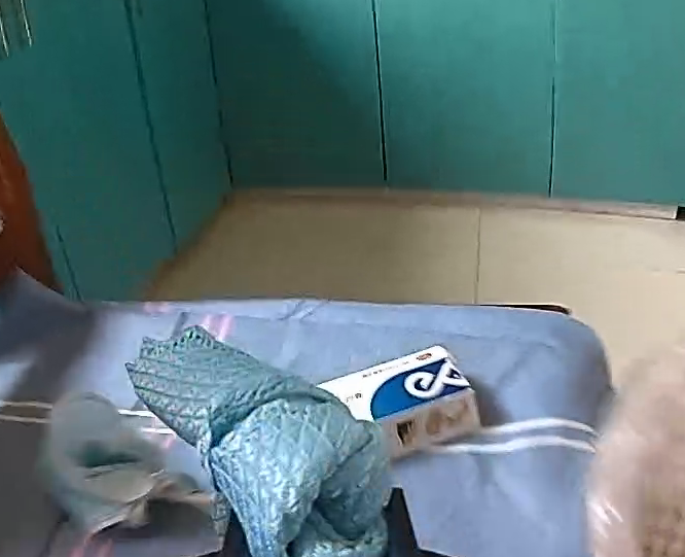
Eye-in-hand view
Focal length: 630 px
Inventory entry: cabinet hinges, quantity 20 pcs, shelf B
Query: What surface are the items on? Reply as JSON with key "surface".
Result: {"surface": "blue fabric with white stripes"}
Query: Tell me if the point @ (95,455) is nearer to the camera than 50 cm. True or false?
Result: True.
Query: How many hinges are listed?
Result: The entry lists 20 pcs of cabinet hinges.
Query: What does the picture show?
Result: A bunched-up teal item with a diamond pattern, a small box and a blurry crumpled item lie on blue fabric, with green cabinets behind.
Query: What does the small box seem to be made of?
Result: Thin cardboard
